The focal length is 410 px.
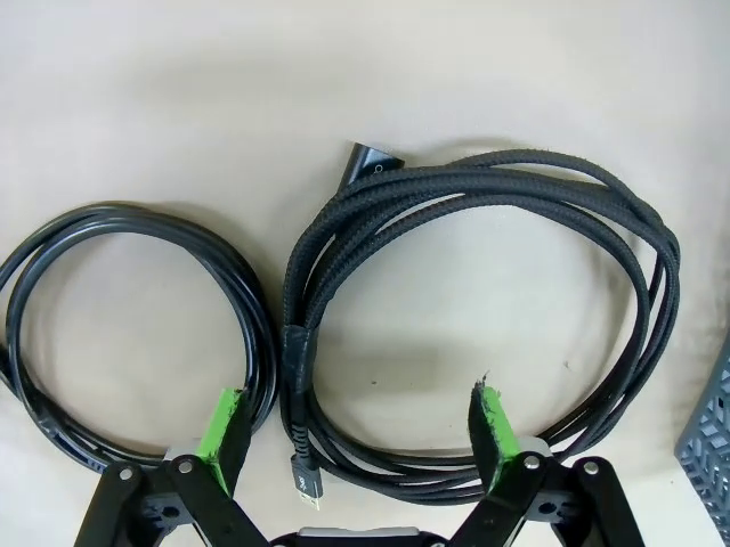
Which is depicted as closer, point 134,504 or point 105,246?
point 134,504

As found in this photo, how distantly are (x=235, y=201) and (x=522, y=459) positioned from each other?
12.7 centimetres

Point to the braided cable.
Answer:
(457, 184)

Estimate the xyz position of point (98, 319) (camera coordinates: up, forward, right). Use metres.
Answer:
(-0.017, 0.161, -0.121)

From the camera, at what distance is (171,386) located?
17.4 cm

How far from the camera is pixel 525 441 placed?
0.348 ft

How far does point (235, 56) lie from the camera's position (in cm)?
12.4

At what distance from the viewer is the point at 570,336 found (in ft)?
0.556

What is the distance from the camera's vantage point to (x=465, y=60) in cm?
12.7

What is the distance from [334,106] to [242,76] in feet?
0.113

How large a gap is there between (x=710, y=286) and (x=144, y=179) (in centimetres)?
27.1

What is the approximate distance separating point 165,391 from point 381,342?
0.105 meters

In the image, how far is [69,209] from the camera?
0.141m

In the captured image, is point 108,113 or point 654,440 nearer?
point 108,113

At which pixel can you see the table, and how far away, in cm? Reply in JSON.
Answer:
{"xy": [342, 68], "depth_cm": 12.8}

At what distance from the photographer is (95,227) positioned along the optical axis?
0.424 feet

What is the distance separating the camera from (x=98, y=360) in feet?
0.554

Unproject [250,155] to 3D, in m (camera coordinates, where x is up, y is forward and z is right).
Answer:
(0.045, 0.138, -0.041)

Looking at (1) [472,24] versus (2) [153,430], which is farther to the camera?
(2) [153,430]
